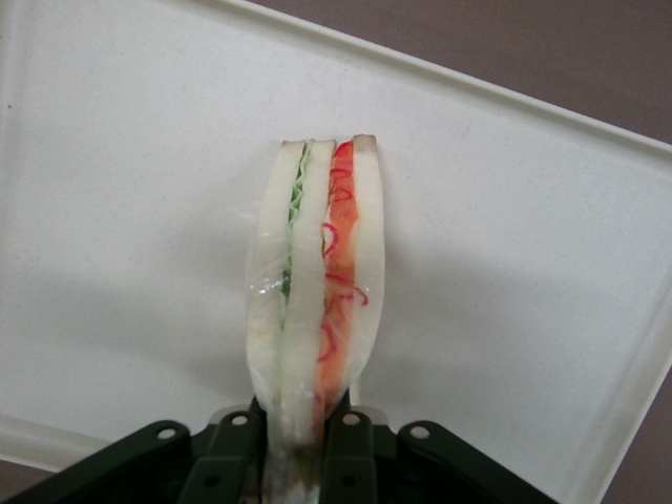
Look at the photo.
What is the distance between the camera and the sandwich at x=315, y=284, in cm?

approximately 13.8 cm

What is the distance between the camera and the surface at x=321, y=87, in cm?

approximately 19.9 cm

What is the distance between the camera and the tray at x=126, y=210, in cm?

approximately 21.1 cm

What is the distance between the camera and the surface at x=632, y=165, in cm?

approximately 20.7 cm

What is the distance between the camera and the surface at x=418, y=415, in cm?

approximately 23.7 cm

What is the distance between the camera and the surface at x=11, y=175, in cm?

approximately 20.7 cm

